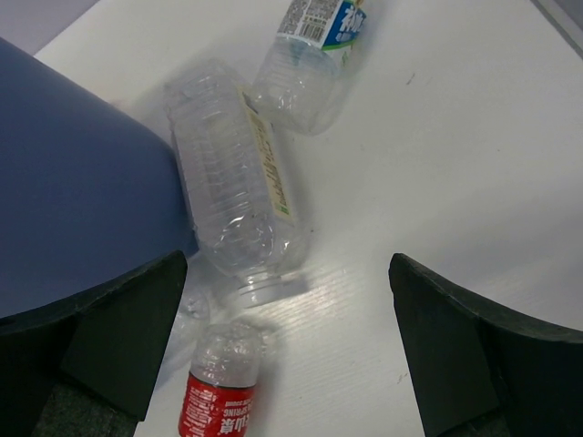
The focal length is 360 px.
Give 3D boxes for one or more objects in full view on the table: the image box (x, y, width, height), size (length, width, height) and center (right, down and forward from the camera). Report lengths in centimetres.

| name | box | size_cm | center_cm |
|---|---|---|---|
| clear plastic bottle | [166, 60, 131, 247] | [22.4, 8.0, 7.1] | [-5.0, -3.1, 34.8] |

